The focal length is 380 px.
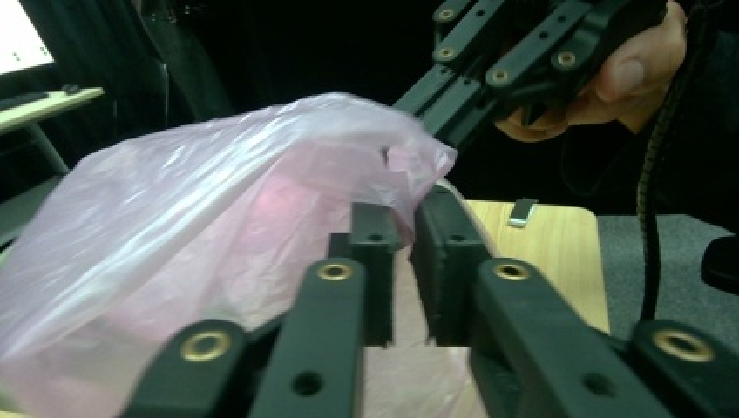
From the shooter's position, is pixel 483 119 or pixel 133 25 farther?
pixel 133 25

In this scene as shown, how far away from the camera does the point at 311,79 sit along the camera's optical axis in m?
1.255

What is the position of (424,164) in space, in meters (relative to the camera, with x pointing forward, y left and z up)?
(0.110, -0.016, 0.013)

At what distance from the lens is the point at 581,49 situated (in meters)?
0.136

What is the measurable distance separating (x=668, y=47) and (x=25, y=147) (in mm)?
2243

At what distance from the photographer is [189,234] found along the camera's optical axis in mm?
113

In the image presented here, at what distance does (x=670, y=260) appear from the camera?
115.6 cm

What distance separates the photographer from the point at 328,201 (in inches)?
4.47

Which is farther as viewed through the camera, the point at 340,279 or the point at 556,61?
the point at 556,61

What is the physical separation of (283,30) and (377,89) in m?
0.356

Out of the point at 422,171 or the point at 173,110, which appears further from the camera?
the point at 173,110

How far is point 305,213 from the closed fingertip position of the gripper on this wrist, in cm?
3.0

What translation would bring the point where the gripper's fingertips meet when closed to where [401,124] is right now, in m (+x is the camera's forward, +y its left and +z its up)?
(0.005, -0.001, 0.034)

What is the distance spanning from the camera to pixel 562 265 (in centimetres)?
40.2

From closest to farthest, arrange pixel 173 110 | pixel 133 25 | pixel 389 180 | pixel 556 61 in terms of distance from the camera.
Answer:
pixel 389 180
pixel 556 61
pixel 173 110
pixel 133 25

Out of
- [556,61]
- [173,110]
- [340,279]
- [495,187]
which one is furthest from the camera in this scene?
[173,110]

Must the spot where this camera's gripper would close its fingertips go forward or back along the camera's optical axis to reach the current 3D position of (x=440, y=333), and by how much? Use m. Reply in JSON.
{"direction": "back", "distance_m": 0.029}

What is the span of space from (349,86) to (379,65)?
12.8 centimetres

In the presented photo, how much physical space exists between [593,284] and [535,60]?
31.4 cm

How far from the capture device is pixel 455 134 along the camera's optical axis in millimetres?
143

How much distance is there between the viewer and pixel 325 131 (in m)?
0.113

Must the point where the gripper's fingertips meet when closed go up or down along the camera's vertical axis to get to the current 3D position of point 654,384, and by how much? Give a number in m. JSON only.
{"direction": "down", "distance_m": 0.018}

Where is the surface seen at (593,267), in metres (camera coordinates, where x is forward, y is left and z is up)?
(0.393, -0.234, -0.061)

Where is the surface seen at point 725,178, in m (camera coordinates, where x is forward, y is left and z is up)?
(0.235, -0.223, 0.019)

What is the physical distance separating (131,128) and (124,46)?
1.462 feet

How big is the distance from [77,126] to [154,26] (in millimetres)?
933

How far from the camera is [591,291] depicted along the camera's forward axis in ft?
1.207
